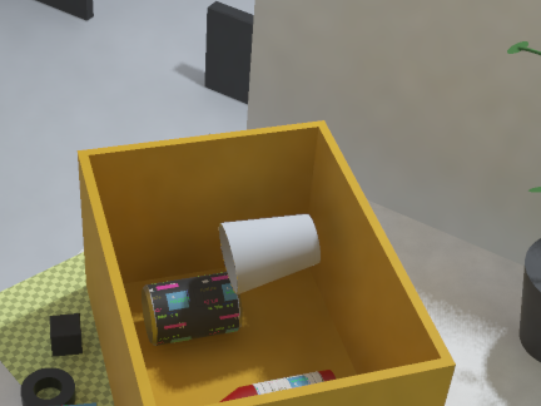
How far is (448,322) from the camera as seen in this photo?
4.492ft

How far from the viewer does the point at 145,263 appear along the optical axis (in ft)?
4.480

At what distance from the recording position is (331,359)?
4.280 feet

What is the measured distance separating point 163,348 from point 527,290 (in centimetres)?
44.8

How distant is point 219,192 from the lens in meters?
1.322

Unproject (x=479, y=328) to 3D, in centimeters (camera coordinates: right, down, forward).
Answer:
(26.9, 16.2, 136.4)

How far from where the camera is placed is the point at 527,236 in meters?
1.601

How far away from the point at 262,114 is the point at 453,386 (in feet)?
2.076

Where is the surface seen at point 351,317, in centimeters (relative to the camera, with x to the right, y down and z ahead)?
(9.7, 13.8, 127.9)

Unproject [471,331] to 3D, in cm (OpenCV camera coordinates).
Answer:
(25.8, 16.5, 136.0)

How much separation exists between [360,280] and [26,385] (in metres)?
0.399

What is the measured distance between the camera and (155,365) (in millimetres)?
1280

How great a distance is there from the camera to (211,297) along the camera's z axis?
4.179 feet

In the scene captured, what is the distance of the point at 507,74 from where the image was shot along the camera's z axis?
1.464 m

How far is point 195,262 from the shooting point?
1.390 meters
